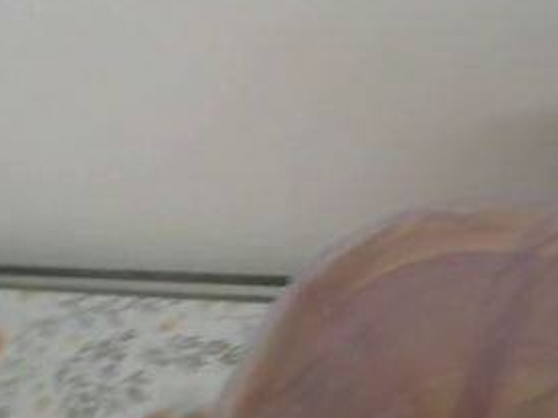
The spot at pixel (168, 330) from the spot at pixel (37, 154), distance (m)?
0.20 m
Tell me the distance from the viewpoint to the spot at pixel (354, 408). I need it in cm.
36 cm
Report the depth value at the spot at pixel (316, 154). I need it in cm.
61 cm
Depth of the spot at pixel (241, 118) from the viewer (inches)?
24 in
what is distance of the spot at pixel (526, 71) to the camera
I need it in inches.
20 in
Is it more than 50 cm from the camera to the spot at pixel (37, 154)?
yep
